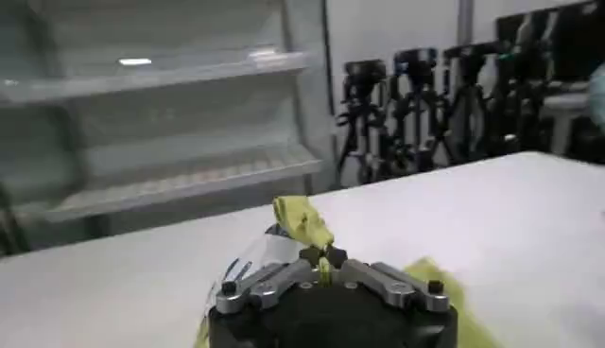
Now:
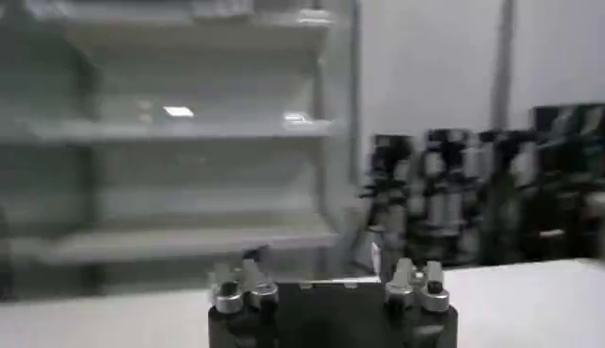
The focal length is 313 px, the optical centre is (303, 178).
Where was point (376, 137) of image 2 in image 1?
[347, 65]
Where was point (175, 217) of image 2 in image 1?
[165, 166]
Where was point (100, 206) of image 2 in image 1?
[89, 165]
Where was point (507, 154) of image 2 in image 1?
[471, 68]
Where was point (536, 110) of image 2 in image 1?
[498, 21]
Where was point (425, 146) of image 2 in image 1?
[395, 68]
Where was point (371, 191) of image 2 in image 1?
[346, 119]
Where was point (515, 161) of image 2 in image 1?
[481, 73]
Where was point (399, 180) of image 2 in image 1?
[373, 104]
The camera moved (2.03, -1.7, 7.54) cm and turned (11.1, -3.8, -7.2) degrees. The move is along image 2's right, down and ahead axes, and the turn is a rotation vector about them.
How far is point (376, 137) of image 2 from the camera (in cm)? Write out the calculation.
In image 1: (347, 65)
Lens distortion: small
Corrected for the turn = (347, 65) rotated by (-11.1, 3.8, 7.2) degrees = (376, 136)
Disparity in y = 136 − 137 = -1 px, too small to triangulate
Depth ≈ 127.3 cm
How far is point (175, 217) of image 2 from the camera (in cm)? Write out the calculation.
In image 1: (165, 166)
Lens distortion: small
Corrected for the turn = (165, 166) rotated by (-11.1, 3.8, 7.2) degrees = (187, 211)
Disparity in x = 187 − 175 = 12 px
Pixels from centre = 187 − 303 = -116 px
Depth = (focal length × move right − pixels from centre × move ahead) / disparity = (313 × 2.03 − (-116) × 7.54) / 12 = (635.39 − (-874.64)) / 12 = 1510.03 / 12 = 125.8 cm
